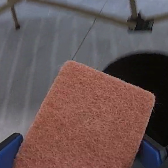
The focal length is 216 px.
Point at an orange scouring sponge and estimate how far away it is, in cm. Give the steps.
Pixel: (86, 139)
Edges: (33, 120), (132, 162)
Size in pixels = √((132 - 33)² + (162 - 120)²) = 108 px
Physical size ≈ 6.4 cm
Distance from the camera = focal length · physical size / size in pixels = 216 · 6.4 / 108 = 12.8 cm
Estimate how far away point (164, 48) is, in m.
0.781
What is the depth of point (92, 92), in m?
0.134
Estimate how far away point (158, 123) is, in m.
0.537
